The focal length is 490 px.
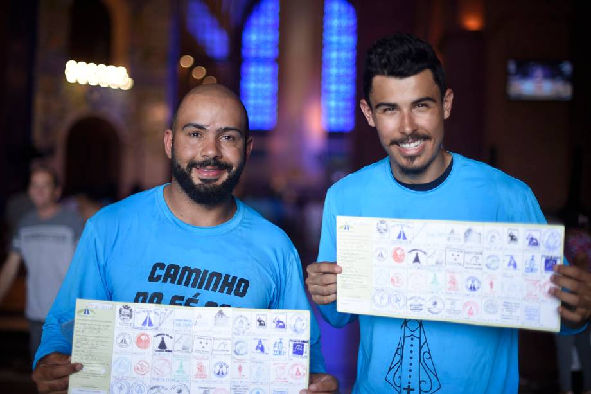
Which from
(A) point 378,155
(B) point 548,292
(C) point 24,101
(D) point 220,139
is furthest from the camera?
(C) point 24,101

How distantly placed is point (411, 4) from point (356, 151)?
124 inches

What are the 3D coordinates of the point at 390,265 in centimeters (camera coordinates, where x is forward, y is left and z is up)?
(146, -29, -21)

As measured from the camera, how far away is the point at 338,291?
4.92 ft

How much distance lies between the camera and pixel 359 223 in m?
1.47

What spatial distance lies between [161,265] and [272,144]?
84.9ft

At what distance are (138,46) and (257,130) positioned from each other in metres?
14.8

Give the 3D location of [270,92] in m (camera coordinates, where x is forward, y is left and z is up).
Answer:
(28.44, 1.49, 6.14)

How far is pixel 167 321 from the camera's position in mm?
1451

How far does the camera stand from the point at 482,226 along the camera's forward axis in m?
1.40

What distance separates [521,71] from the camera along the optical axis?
7391 millimetres

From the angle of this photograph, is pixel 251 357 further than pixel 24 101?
No

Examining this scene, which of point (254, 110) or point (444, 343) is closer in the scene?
point (444, 343)

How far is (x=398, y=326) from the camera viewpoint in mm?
1583

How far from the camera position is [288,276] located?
5.83ft

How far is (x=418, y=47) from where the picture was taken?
5.24 feet

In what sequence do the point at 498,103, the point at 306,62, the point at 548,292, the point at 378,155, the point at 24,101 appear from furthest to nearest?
1. the point at 306,62
2. the point at 24,101
3. the point at 378,155
4. the point at 498,103
5. the point at 548,292

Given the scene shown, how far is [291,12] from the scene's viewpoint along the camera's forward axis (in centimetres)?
2598

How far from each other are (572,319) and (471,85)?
301 inches

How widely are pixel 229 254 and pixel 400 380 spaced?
0.70 meters

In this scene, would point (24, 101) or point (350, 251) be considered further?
point (24, 101)

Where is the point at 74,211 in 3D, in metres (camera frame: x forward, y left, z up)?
(3.93, 1.79, -0.11)

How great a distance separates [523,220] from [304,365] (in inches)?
33.4
